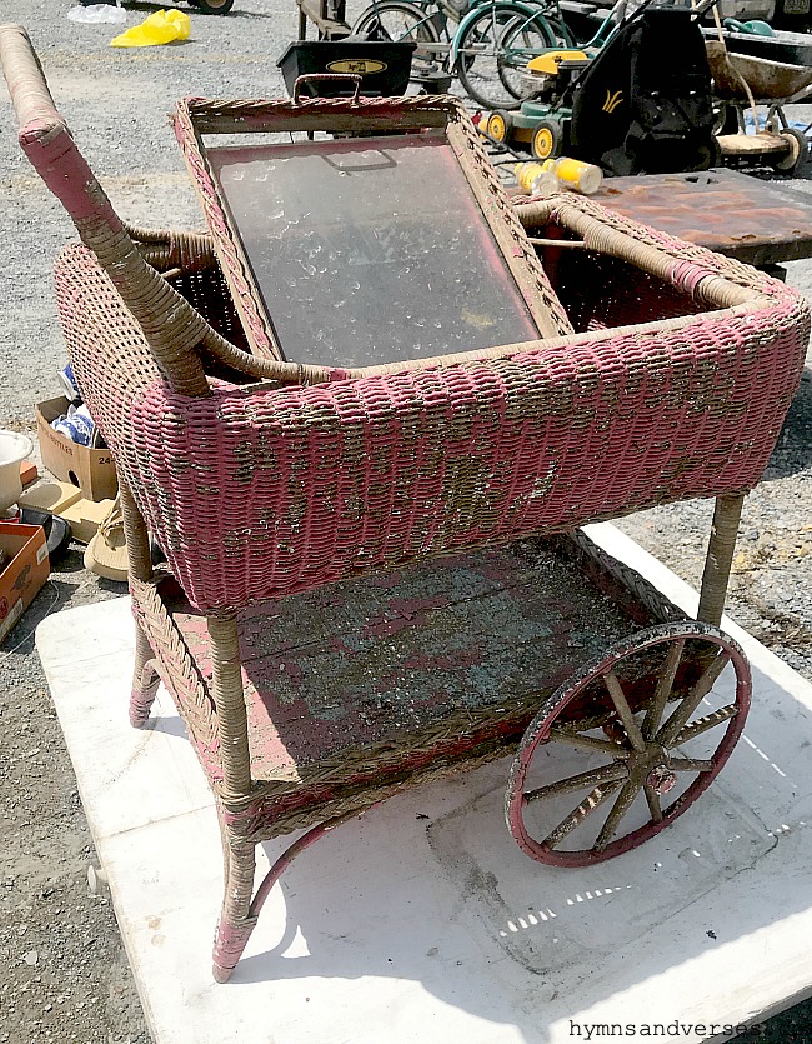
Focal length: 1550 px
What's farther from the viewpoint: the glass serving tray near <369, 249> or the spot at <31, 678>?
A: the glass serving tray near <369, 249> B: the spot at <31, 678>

B

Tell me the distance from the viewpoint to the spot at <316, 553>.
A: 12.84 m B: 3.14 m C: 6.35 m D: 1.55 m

D

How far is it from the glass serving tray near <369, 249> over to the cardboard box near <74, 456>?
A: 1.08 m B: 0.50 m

A

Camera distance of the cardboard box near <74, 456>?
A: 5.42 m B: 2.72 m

B

